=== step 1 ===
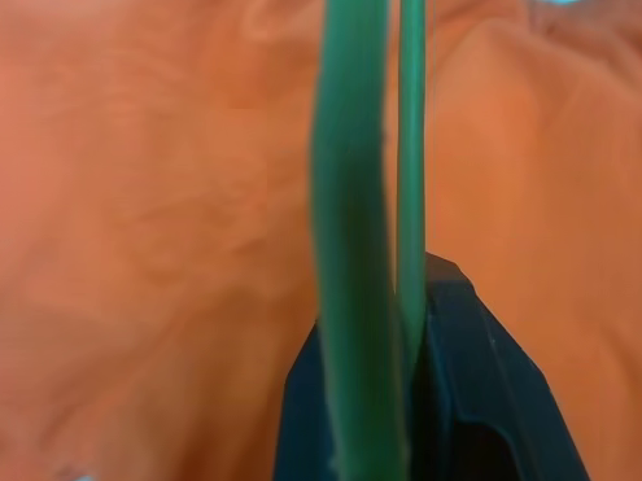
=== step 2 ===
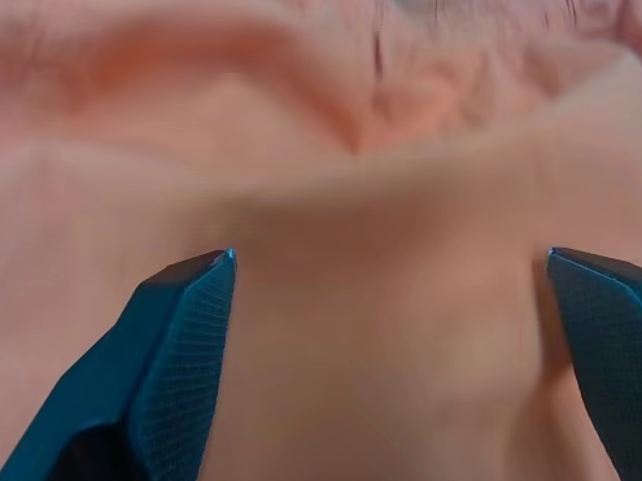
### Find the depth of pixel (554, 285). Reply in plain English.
Maybe 0.093 metres.

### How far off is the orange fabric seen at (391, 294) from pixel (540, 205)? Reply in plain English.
Close to 0.037 metres.

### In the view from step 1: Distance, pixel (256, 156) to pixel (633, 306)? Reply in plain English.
I'd say 0.116 metres.

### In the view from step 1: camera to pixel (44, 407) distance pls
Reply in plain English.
Somewhere near 0.124 metres.

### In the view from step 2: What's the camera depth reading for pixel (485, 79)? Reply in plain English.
It's roughly 0.124 metres from the lens.

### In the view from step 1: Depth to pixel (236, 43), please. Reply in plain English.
0.164 metres from the camera.

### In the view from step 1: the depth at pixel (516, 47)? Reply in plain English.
It's roughly 0.165 metres from the lens.

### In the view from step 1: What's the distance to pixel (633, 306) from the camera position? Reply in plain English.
0.139 metres or so.

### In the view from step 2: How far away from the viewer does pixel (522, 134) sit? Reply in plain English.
Roughly 0.107 metres.

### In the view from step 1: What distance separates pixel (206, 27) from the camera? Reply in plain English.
It's roughly 0.166 metres from the lens.

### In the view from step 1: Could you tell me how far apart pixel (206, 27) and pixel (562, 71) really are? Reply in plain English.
It comes to 0.121 metres.

